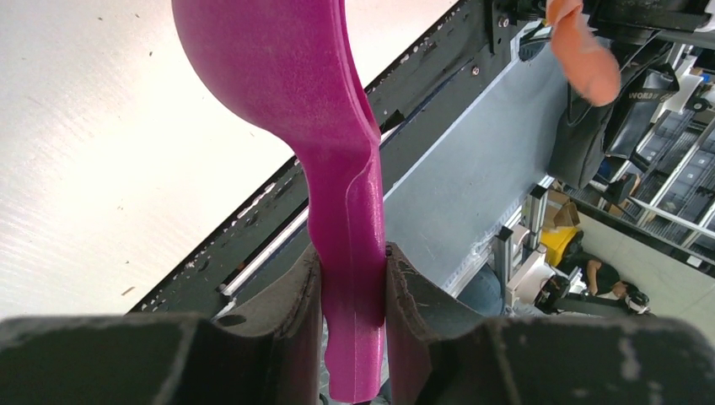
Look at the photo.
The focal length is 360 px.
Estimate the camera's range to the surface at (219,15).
Roughly 7.8 centimetres from the viewpoint.

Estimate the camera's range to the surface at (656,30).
Roughly 32.5 centimetres from the viewpoint.

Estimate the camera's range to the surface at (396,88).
Roughly 33.1 centimetres from the viewpoint.

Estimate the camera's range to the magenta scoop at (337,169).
Roughly 10.1 centimetres from the viewpoint.

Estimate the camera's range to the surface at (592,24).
Roughly 34.3 centimetres from the viewpoint.

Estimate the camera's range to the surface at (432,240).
Roughly 54.7 centimetres from the viewpoint.

